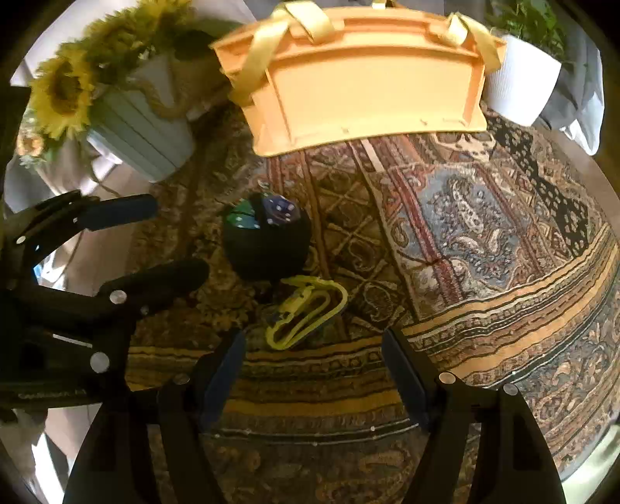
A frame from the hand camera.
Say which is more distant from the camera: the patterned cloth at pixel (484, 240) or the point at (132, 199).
patterned cloth at pixel (484, 240)
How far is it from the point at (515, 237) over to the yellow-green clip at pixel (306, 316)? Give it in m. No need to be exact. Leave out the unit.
0.20
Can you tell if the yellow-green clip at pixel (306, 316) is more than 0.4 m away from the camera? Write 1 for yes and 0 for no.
0
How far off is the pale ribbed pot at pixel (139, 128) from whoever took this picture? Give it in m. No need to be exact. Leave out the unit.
0.19
